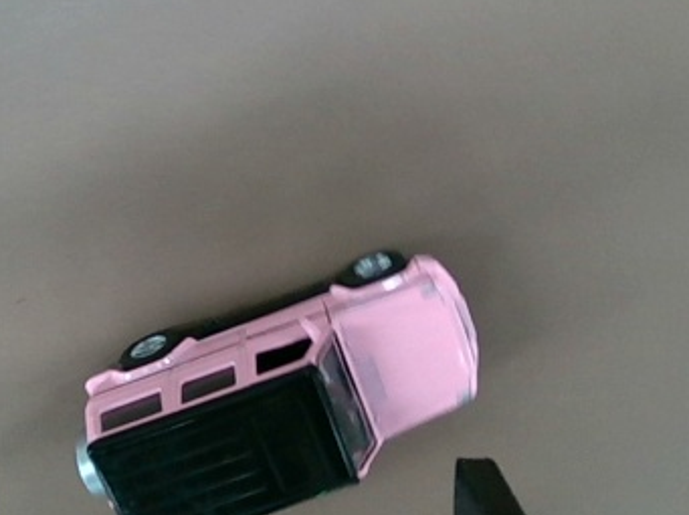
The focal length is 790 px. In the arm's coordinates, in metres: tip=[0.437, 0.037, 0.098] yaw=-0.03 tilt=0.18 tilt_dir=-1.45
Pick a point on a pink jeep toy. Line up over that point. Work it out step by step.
Pink jeep toy: pixel (249, 413)
Going straight down, the gripper lands at: (235, 278)
Error right in the picture ≈ 0.005 m
Error up in the picture ≈ -0.020 m
Picture right, in the arm's axes = (cos(yaw), sin(yaw)) = (cos(-0.03), sin(-0.03)) = (1.000, -0.030)
Picture up, in the arm's axes = (-sin(yaw), cos(yaw)) = (0.030, 1.000)
Move = error right × picture right + error up × picture up = 0.005 × (1.000, -0.030) + (-0.020) × (0.030, 1.000) = (0.004, -0.020) m
Target = tip + move = (0.437, 0.037) + (0.004, -0.020) = (0.441, 0.017) m
Length of the move = √(0.004² + (-0.020)²) = 0.02040 m
Lined up before the move (within 0.02 m)? 0.02040 ≥ 0.02, so no
